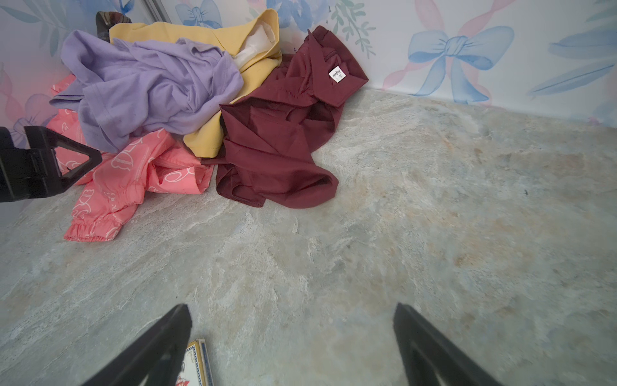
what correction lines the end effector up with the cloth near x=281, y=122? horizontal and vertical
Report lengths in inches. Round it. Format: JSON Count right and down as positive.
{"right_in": -1, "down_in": -1}
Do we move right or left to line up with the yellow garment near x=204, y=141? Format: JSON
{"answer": "left"}
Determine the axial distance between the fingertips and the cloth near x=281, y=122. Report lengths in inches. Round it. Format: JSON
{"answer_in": 12}
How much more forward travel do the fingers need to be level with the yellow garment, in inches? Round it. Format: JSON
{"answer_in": 11}
